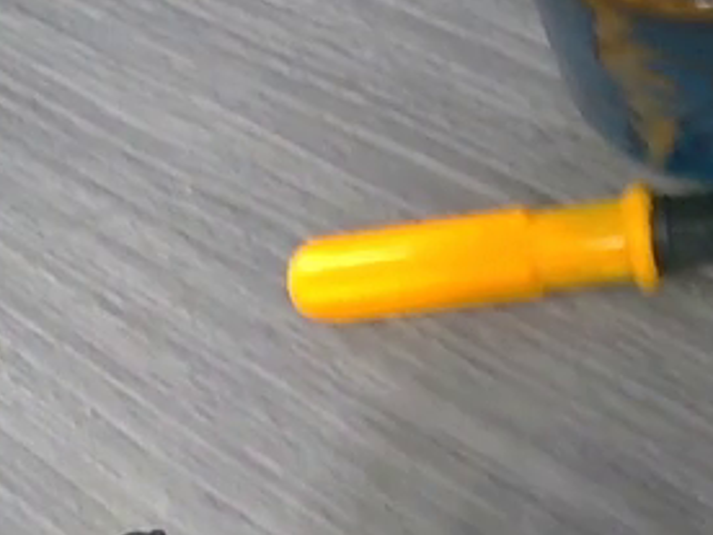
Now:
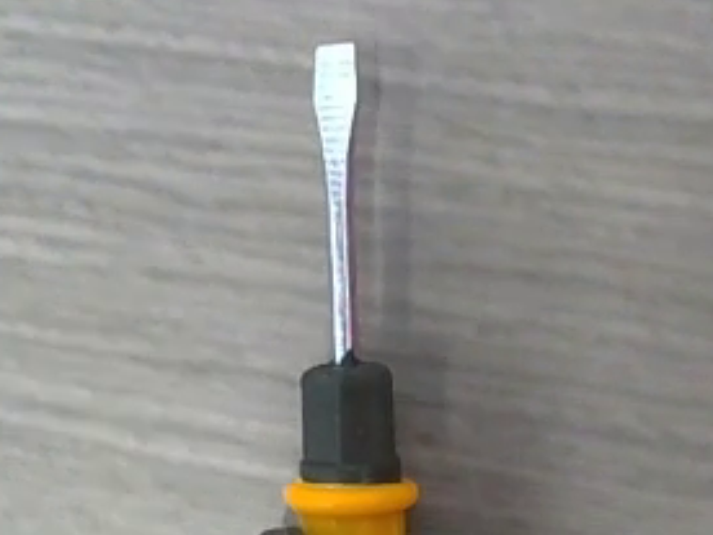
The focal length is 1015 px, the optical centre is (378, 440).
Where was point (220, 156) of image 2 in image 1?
out of view
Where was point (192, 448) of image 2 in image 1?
out of view
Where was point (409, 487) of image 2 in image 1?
moved
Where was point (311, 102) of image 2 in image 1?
out of view
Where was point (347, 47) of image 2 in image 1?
out of view
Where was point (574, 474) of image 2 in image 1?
out of view
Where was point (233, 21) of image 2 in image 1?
out of view
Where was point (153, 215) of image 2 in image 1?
out of view
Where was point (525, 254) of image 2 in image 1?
out of view
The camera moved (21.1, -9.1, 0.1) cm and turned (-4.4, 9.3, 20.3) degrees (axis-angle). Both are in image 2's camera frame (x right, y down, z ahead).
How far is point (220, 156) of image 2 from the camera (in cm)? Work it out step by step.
In image 1: out of view, so can't triangulate
Depth ~ 15.3 cm
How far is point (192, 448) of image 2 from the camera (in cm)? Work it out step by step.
In image 1: out of view, so can't triangulate
Depth ~ 15.8 cm
